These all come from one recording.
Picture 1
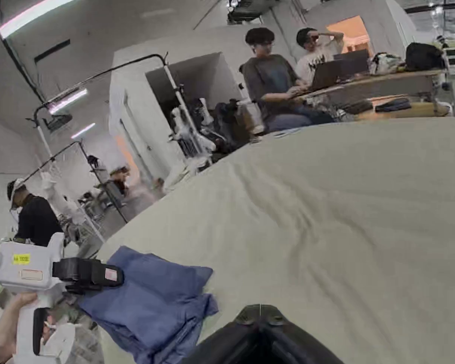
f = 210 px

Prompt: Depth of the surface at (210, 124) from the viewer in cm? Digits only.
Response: 336

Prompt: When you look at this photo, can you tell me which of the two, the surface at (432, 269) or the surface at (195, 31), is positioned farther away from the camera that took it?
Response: surface at (195, 31)

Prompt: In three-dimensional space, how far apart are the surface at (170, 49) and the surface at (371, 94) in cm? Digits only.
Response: 441

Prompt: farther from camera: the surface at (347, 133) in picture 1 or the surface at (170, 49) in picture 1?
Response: surface at (170, 49) in picture 1

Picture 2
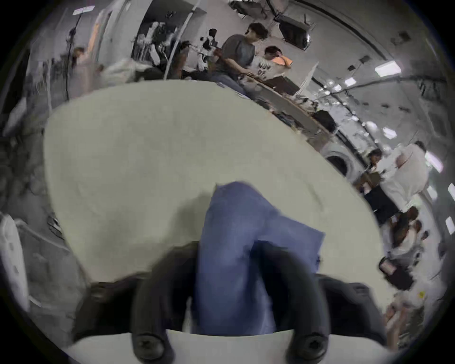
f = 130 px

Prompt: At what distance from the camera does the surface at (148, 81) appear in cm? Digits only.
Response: 39

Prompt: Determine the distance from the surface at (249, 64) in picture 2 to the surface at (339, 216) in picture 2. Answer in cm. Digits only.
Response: 167

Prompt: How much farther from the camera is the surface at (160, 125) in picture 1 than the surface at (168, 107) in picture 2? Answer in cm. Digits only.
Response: 378

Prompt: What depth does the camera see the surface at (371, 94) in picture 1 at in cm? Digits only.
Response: 103

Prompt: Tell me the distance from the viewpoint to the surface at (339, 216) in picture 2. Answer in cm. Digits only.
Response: 34

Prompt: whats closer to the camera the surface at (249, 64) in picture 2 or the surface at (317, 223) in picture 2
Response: surface at (317, 223) in picture 2

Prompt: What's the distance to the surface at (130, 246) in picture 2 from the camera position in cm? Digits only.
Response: 11

